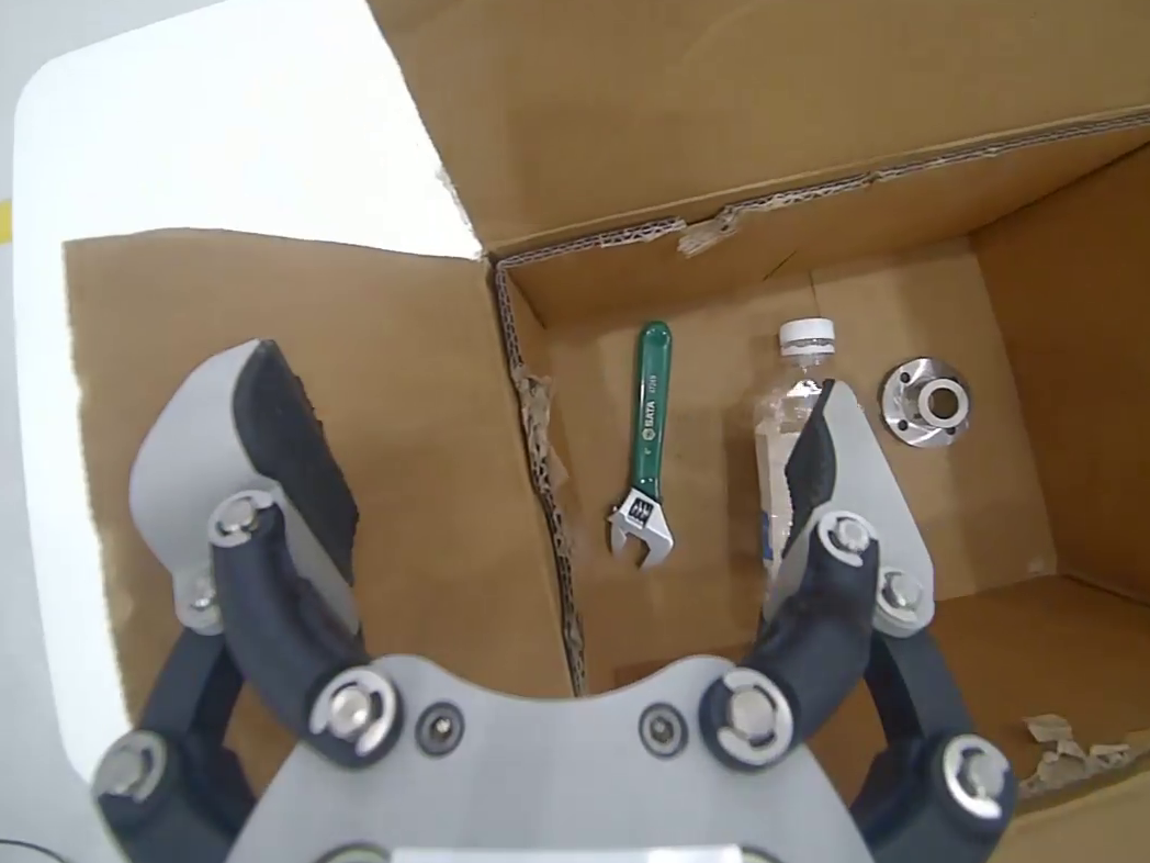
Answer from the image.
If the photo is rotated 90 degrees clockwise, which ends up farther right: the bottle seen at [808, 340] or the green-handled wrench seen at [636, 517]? the bottle
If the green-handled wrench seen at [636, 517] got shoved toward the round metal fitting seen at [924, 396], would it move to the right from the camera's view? yes
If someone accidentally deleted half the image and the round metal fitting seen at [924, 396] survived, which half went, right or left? left
